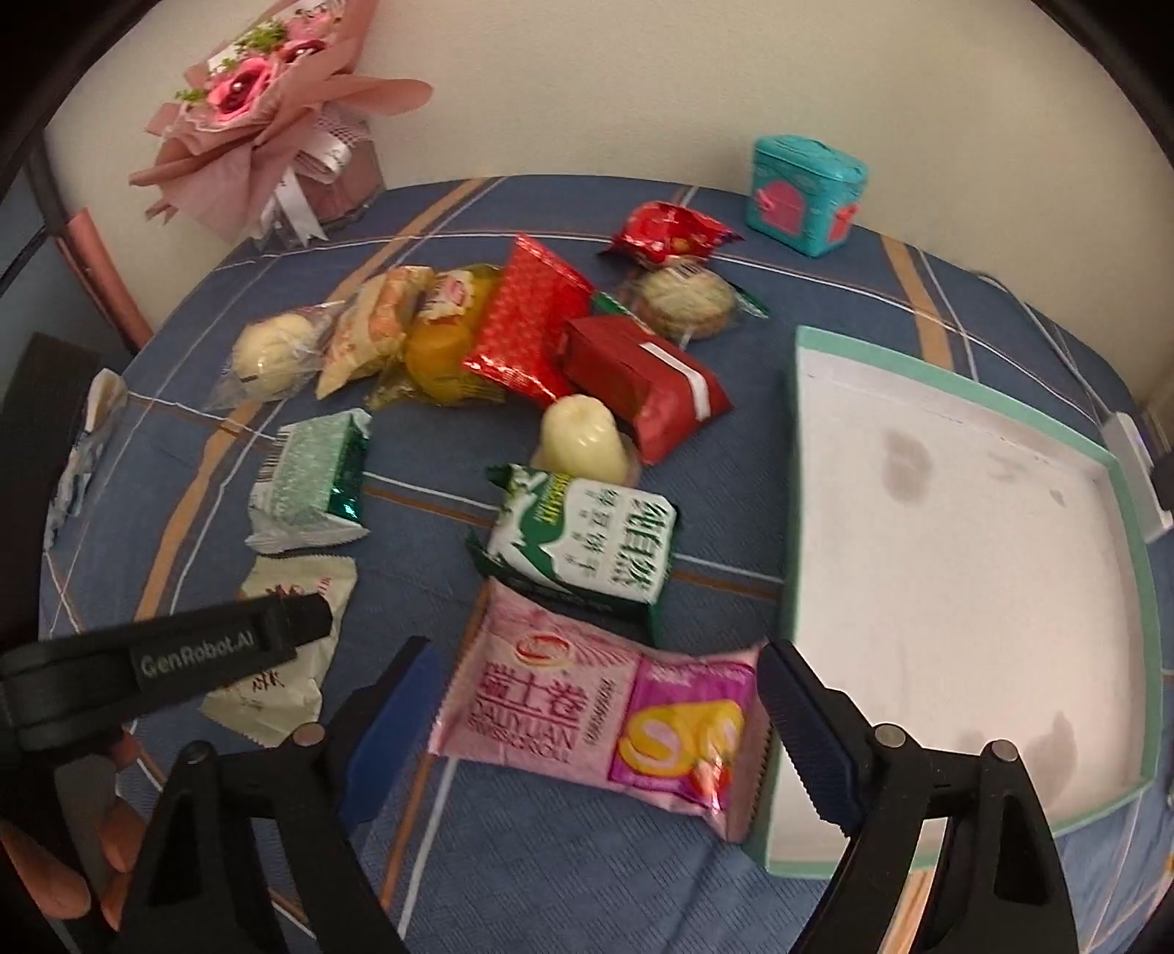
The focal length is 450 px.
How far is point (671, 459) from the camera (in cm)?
20.0
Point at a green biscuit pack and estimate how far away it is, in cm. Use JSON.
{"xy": [593, 544], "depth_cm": 15.5}
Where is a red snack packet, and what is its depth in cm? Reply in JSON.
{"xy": [642, 376], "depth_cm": 18.0}
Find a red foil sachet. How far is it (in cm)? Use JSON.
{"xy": [662, 233], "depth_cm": 22.8}
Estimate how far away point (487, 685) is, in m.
0.129
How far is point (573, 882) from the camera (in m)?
0.120
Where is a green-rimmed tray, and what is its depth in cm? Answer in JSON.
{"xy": [972, 588], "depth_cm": 15.7}
